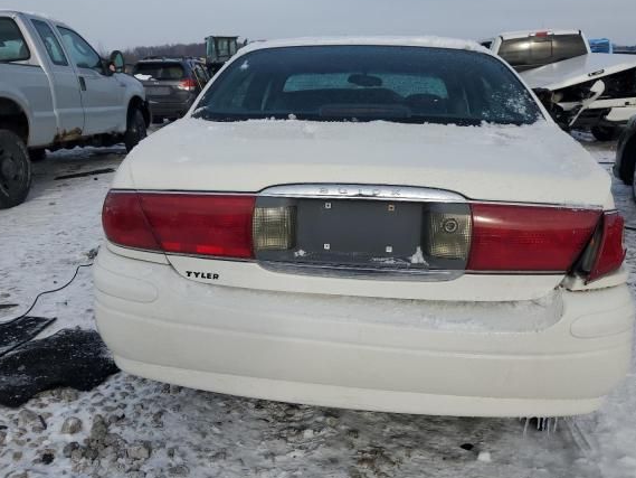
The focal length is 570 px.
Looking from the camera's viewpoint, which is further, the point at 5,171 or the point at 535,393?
the point at 5,171

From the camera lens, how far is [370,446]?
2210 millimetres

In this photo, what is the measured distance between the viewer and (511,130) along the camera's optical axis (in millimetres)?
2203

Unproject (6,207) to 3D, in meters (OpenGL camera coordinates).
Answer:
(-3.27, 0.33, -5.84)

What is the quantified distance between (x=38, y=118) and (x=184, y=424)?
17.1 feet

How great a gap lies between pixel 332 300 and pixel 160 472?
3.08 ft

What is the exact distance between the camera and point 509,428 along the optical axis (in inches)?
91.3

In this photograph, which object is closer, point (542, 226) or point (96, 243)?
point (542, 226)

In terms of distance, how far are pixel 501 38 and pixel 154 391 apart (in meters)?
10.8

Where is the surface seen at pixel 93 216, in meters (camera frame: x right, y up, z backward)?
(-2.25, 0.22, -5.60)

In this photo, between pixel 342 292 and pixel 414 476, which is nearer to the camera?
pixel 342 292

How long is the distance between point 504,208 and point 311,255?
1.93 feet

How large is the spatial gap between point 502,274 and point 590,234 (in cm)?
28

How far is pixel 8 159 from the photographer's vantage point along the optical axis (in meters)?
5.77

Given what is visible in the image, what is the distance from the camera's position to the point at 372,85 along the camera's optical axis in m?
2.72

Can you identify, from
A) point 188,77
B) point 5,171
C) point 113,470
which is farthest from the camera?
point 188,77

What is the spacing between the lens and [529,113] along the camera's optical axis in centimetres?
249

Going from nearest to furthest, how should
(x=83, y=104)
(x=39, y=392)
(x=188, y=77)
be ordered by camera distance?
1. (x=39, y=392)
2. (x=83, y=104)
3. (x=188, y=77)

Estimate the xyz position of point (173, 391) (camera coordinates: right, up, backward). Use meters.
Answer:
(-0.65, -0.68, -2.53)

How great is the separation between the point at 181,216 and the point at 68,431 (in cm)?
109

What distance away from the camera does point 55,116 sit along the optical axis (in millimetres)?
6642

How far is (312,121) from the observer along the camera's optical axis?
2.24 meters

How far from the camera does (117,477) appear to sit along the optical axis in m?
1.99
